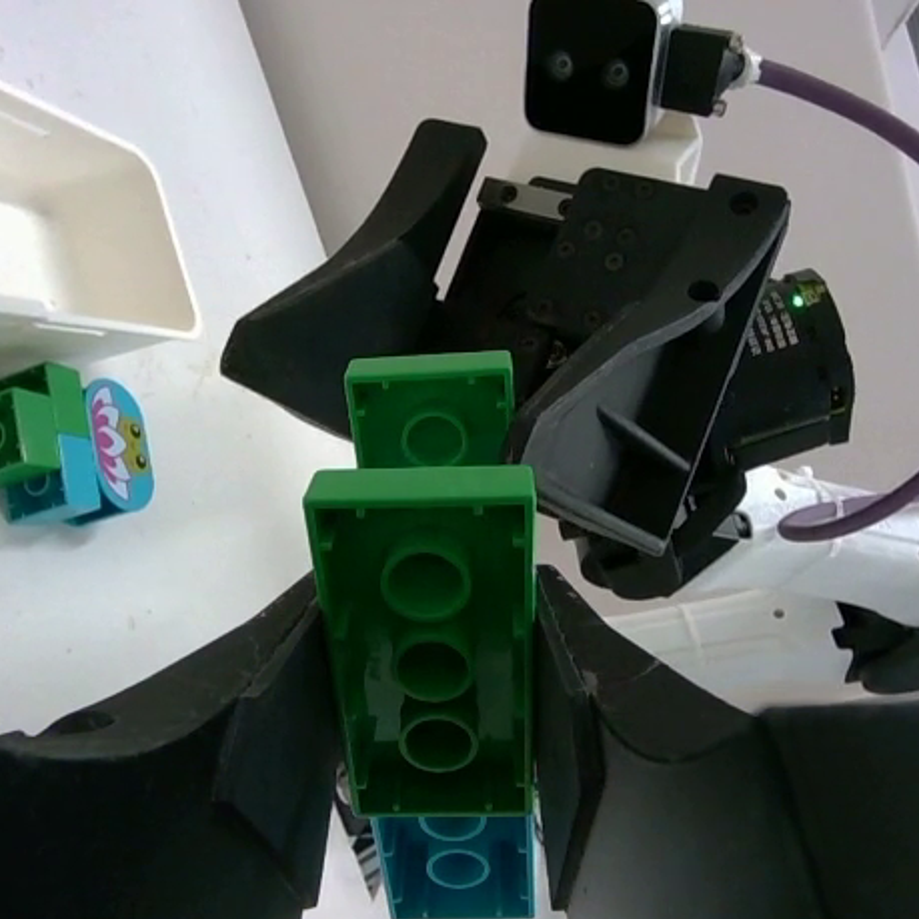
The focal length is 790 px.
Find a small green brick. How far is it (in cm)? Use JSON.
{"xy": [7, 435], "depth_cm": 30.4}
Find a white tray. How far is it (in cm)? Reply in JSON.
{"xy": [3, 229], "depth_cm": 35.8}
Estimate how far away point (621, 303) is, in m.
0.22
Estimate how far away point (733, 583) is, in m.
0.39
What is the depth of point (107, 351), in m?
0.37
